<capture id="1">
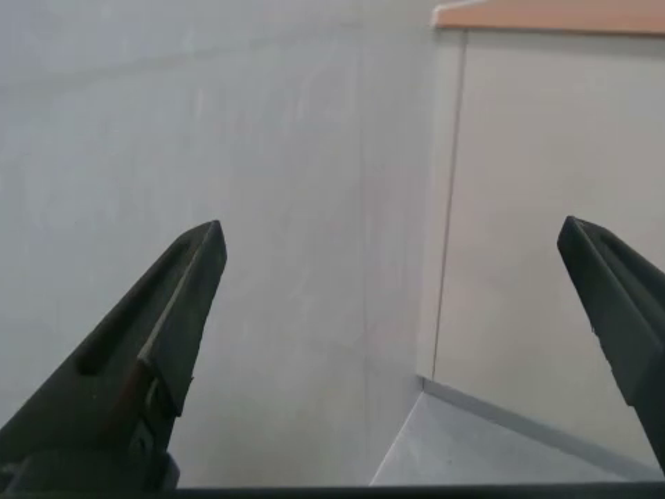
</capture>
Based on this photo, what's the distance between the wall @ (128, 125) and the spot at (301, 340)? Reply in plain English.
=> I get 286 mm.
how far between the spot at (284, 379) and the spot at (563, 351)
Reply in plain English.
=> Looks like 431 mm.
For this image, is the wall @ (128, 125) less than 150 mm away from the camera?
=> No
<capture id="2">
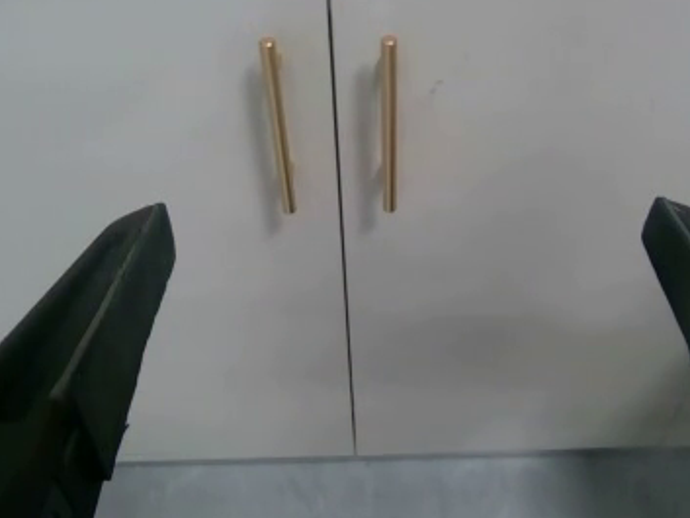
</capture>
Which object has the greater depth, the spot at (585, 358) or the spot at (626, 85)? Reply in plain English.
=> The spot at (585, 358).
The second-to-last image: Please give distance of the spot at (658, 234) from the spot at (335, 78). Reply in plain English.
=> About 423 mm apart.
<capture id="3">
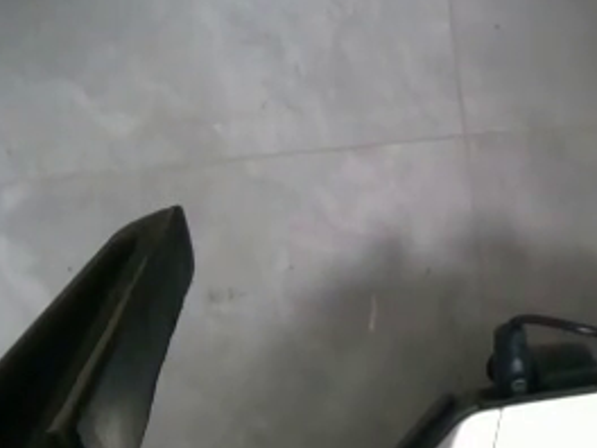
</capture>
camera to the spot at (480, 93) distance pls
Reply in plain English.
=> Maybe 691 mm.
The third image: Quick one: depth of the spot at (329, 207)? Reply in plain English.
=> 703 mm or so.
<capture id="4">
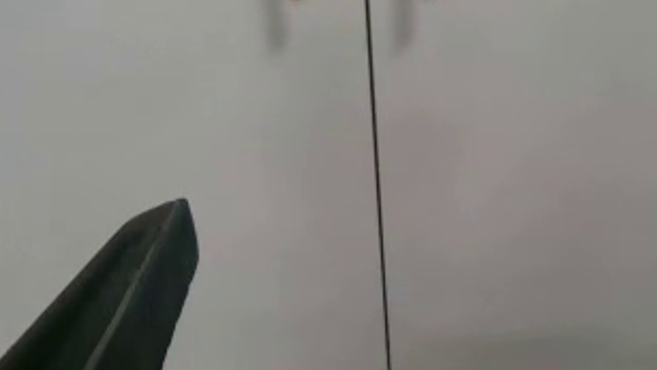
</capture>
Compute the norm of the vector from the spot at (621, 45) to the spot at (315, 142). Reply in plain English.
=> About 200 mm, straight-line.
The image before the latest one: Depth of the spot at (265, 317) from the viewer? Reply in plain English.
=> Around 705 mm.
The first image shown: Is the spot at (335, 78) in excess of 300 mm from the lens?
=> Yes
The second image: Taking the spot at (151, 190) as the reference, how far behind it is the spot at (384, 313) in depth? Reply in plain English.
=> About 122 mm further away.
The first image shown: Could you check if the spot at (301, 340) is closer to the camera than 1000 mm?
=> Yes
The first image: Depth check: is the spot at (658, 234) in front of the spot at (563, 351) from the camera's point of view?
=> Yes
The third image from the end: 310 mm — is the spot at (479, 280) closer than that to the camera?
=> No
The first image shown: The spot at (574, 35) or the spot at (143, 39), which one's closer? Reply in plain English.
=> Closer: the spot at (143, 39)
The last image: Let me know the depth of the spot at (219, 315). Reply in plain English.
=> 583 mm, roughly.
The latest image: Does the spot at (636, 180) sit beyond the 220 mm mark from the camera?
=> Yes
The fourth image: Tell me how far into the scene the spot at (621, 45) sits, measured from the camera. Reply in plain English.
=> It's about 412 mm away.
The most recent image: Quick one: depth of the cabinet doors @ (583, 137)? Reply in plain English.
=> Estimated at 453 mm.
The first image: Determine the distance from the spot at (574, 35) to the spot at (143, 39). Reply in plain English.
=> 441 mm or so.
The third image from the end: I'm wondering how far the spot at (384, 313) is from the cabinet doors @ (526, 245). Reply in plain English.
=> Somewhere around 166 mm.
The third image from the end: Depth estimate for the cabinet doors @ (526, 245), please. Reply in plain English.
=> It's 605 mm away.
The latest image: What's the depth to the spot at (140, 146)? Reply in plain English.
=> 482 mm.
